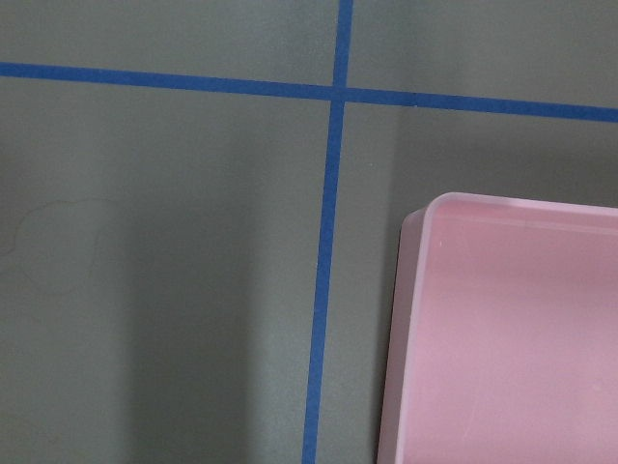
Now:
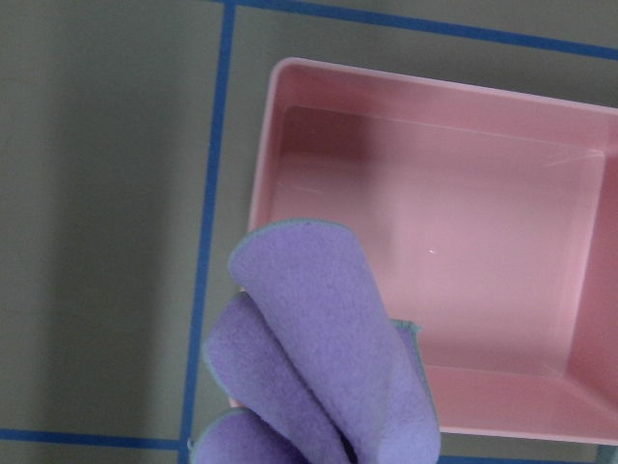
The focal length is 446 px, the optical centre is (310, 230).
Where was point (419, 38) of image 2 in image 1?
[566, 125]
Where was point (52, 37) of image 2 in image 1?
[138, 152]
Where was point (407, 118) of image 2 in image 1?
[558, 223]
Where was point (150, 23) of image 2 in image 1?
[246, 130]
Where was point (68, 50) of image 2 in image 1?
[155, 166]
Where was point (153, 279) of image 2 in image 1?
[254, 426]
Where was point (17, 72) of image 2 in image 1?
[100, 194]
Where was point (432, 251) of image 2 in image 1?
[595, 384]
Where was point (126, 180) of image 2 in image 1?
[223, 310]
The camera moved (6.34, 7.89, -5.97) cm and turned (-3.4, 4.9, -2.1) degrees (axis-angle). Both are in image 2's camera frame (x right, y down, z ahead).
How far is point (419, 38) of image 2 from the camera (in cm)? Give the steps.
Match in image 1: (566, 125)
Lens distortion: small
Corrected for the turn = (566, 125) rotated by (3.4, -4.9, 2.1) degrees = (525, 111)
Disparity in x = 525 - 419 = 106 px
Pixels from centre = 525 - 310 = 215 px
Depth = (focal length · move right - pixels from centre · move ahead) / disparity = (446 · 6.34 - 215 · (-5.97)) / 106 = (2827.64 - (-1283.55)) / 106 = 4111.19 / 106 = 38.8 cm
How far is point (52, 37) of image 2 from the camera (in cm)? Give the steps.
Match in image 1: (138, 152)
Lens distortion: small
Corrected for the turn = (138, 152) rotated by (3.4, -4.9, 2.1) degrees = (94, 114)
Disparity in y = 114 - 37 = 77 px
Pixels from centre = 114 - 230 = -116 px
Depth = (focal length · move down - pixels from centre · move ahead) / disparity = (446 · 7.89 - (-116) · (-5.97)) / 77 = (3518.94 - 692.52) / 77 = 2826.42 / 77 = 36.7 cm
